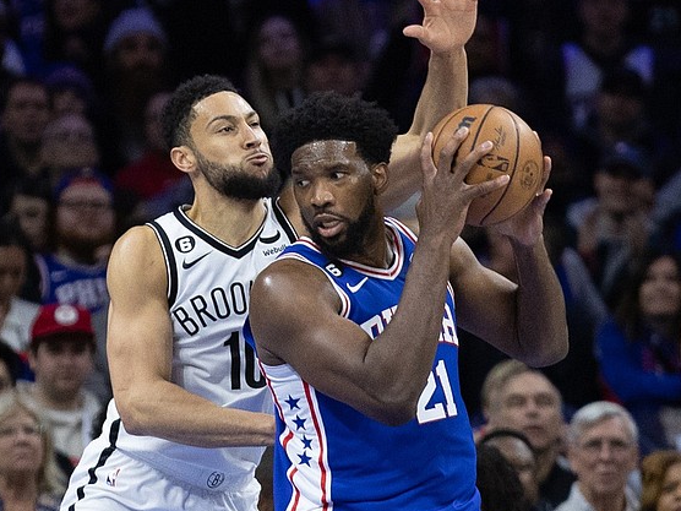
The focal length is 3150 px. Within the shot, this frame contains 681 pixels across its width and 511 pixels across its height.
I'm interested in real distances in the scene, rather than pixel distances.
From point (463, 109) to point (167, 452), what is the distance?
2.59m

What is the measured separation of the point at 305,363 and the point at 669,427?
9633mm

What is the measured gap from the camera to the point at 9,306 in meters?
18.3

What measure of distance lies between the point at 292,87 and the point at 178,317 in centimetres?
1097

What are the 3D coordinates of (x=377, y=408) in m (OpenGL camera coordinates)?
(0.10, -0.41, -8.48)

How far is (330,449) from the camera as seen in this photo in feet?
29.0

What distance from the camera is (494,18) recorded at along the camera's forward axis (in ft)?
77.4

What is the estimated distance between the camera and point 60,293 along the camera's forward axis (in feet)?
61.8

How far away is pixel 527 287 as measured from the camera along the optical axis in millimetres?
9559

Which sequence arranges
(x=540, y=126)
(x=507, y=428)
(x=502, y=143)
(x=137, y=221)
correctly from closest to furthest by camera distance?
1. (x=502, y=143)
2. (x=507, y=428)
3. (x=137, y=221)
4. (x=540, y=126)

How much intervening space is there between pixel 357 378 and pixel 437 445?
20.9 inches

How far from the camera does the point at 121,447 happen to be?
11.4 meters

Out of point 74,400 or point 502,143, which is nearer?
point 502,143

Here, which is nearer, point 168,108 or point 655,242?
point 168,108

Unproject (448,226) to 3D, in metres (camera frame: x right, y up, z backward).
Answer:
(0.30, 0.08, -8.63)

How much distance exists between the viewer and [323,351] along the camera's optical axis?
338 inches

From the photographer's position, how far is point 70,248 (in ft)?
62.6

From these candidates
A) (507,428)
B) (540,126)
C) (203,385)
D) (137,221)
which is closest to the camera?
(203,385)

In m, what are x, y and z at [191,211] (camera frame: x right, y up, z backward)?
(-0.55, 0.16, -11.68)

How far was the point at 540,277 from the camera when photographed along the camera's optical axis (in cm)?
948

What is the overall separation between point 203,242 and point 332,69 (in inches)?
418

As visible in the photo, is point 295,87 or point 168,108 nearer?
point 168,108

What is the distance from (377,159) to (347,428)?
2.82 feet
